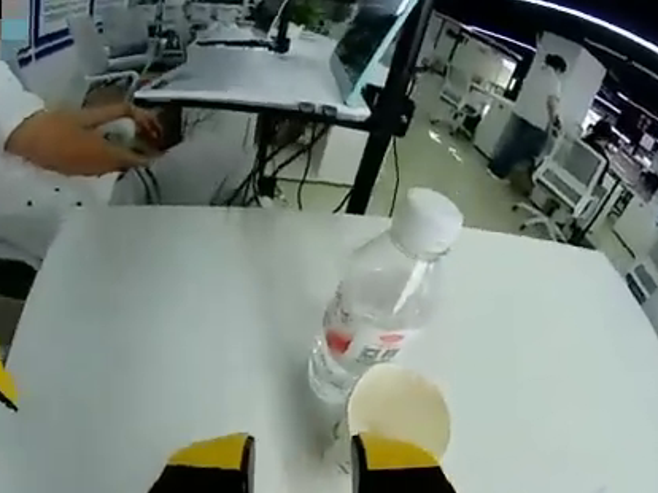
(1) Width of the bottle please.
Solution: I'd estimate 5.5 centimeters.
(2) Estimate how far from the lens the bottle is.
Solution: It's 17.2 centimeters away.
(3) How far apart are the cup at pixel (393,403) and the bottle at pixel (382,304) in real space, point to point?
Solution: Somewhere around 6.7 centimeters.
(4) Which is nearest the camera out of the white shirt at pixel (18,201) and the cup?
Solution: The cup is nearer the lens.
